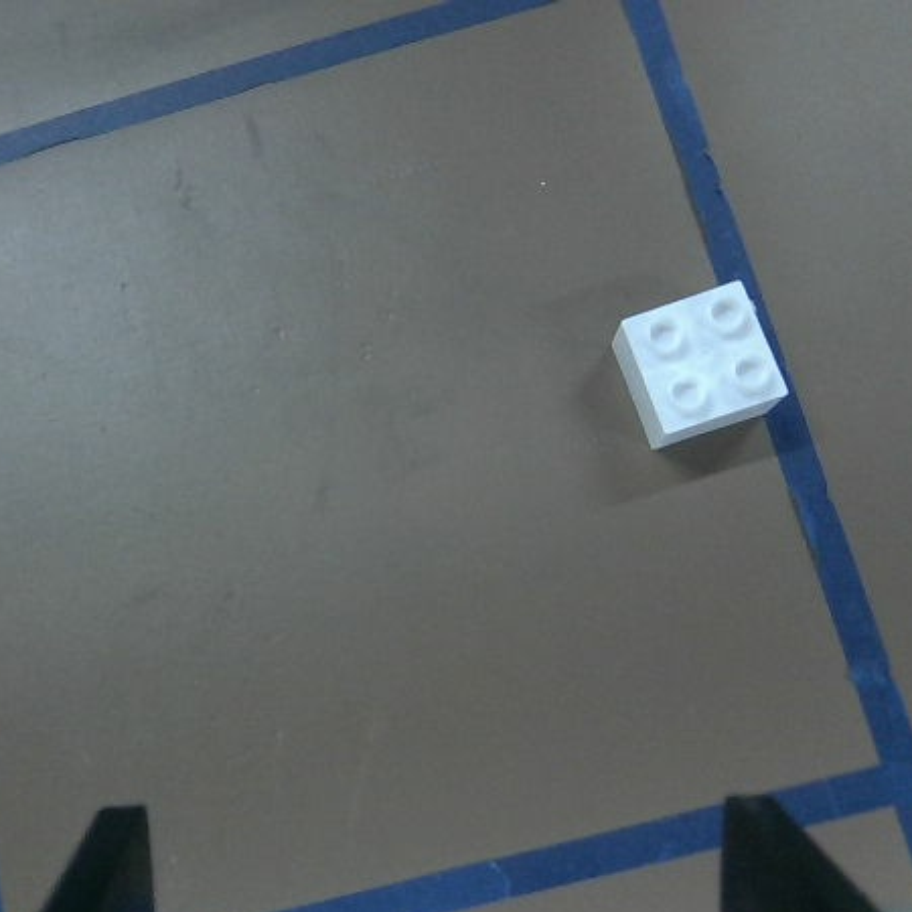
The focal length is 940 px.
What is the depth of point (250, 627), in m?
0.258
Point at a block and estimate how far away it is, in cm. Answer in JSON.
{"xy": [696, 359], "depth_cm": 23.6}
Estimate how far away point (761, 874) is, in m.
0.132
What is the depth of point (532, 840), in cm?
24.1
